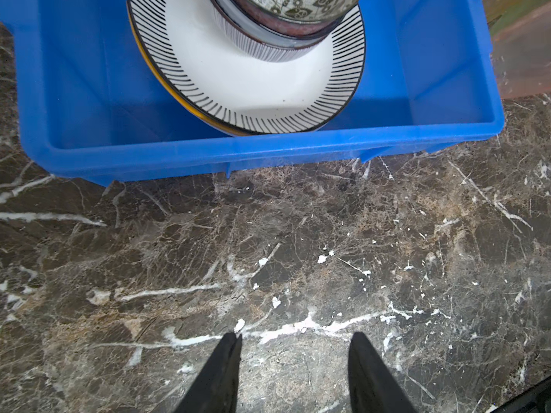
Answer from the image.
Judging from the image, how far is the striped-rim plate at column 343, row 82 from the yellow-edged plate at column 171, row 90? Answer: 0.152 m
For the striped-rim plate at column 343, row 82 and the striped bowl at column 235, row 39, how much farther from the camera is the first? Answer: 0.048 m
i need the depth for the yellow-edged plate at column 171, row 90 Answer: 0.201 m
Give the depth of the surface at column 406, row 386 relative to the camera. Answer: 0.284 m
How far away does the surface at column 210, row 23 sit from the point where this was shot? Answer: 0.234 m
